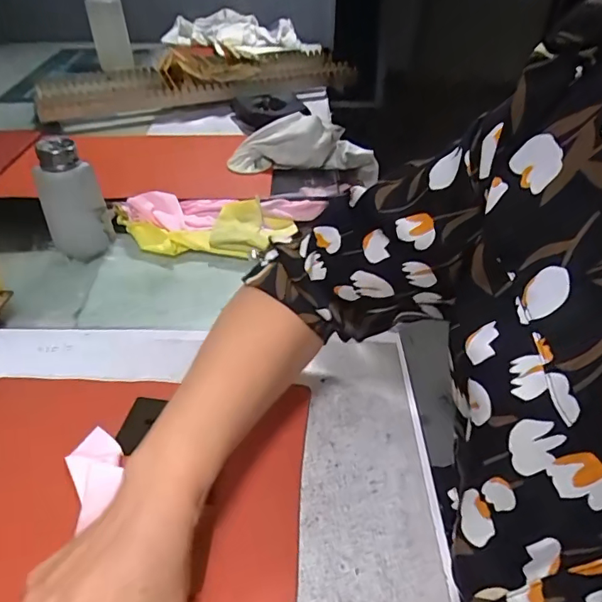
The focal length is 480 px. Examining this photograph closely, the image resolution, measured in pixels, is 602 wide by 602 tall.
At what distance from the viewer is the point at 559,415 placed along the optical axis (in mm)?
183

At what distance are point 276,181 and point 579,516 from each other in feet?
1.799

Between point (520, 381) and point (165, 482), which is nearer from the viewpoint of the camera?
point (520, 381)

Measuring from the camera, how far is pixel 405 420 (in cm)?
38.1

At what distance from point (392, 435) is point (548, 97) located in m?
0.256

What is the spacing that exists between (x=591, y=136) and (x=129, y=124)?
822 mm

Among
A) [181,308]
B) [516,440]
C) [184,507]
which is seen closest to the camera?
[516,440]

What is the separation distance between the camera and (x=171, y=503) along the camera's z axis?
0.256 m

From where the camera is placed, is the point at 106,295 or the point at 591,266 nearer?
the point at 591,266

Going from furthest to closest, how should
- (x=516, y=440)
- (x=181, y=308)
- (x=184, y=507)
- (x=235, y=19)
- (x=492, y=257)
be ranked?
(x=235, y=19), (x=181, y=308), (x=184, y=507), (x=492, y=257), (x=516, y=440)

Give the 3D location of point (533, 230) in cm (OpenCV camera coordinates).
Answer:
(9.9, -3.0, 20.6)

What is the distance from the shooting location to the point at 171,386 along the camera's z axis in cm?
40.2

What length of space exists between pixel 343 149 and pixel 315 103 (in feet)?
0.903

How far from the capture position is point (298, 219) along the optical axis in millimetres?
620

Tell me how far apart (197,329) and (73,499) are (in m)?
0.189

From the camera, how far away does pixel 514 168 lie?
0.681 feet

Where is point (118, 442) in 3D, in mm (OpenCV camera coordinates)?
(-135, 105, 358)

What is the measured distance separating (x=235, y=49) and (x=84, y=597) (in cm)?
113.3

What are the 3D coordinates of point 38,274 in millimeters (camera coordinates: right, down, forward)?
(-298, -30, 548)

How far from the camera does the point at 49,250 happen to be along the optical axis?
0.591m

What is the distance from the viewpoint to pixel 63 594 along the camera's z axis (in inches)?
8.67

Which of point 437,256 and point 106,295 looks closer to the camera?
point 437,256

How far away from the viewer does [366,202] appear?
301 millimetres
